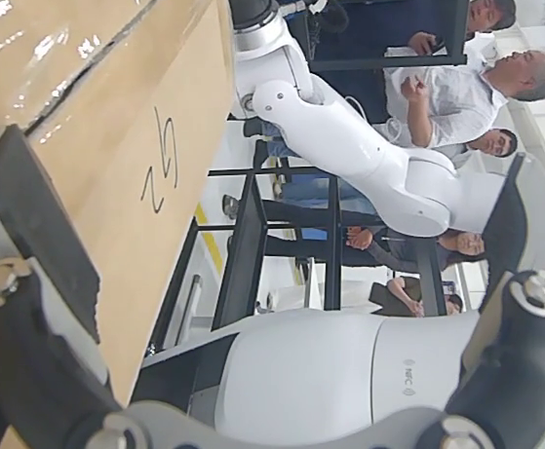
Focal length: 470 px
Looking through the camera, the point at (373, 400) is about 52.3 centimeters away.
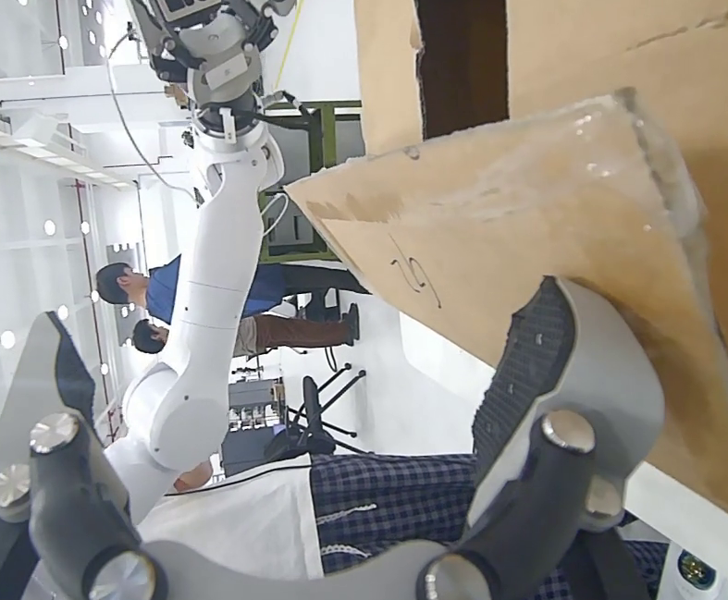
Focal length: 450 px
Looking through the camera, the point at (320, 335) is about 282.3 centimeters away.
